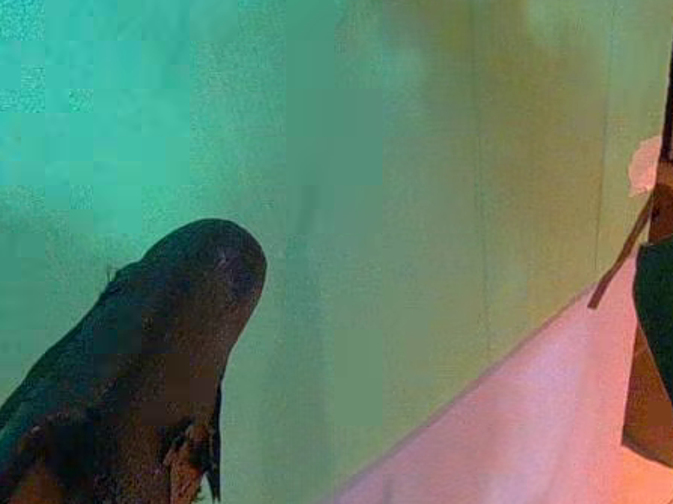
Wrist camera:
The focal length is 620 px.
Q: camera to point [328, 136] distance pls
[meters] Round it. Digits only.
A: 0.24
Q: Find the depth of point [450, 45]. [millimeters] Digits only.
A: 260
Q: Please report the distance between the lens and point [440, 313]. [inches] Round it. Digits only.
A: 13
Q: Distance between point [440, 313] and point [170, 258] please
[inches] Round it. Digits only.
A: 10
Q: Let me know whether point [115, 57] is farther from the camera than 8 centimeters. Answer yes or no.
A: Yes.
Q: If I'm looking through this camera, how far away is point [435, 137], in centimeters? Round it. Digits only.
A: 28
